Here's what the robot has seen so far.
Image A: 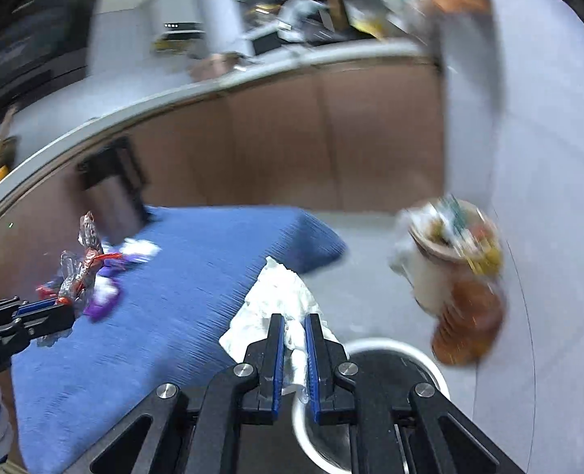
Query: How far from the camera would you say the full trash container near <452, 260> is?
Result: 0.509 metres
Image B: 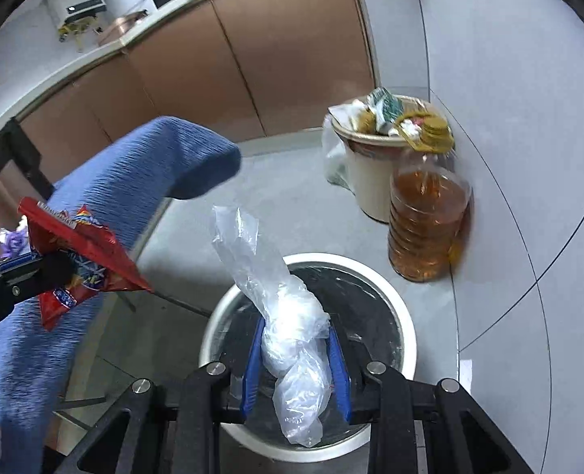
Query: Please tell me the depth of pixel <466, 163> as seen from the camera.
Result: 0.380 metres
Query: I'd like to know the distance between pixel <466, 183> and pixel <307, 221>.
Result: 0.462 metres
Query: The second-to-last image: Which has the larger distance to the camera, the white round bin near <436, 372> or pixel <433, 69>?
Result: pixel <433, 69>
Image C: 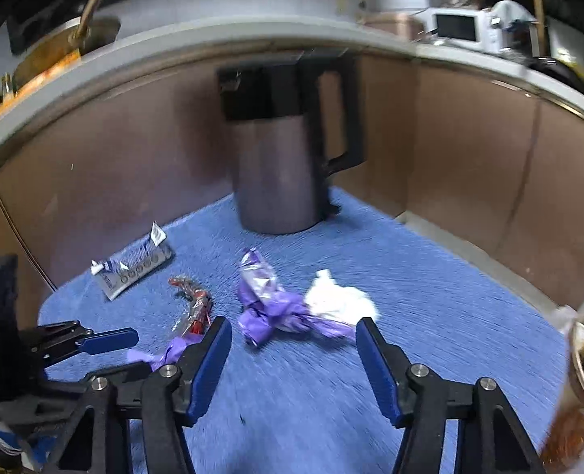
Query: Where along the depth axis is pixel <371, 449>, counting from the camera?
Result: 0.130 metres
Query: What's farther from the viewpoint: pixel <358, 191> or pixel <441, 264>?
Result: pixel <358, 191>
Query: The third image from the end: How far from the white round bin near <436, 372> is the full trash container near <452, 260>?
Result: 0.296 metres
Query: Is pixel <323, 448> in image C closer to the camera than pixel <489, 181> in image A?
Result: yes
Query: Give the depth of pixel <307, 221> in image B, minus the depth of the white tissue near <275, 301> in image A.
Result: 0.611 metres
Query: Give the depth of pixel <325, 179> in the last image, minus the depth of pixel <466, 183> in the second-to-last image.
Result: -0.053 metres
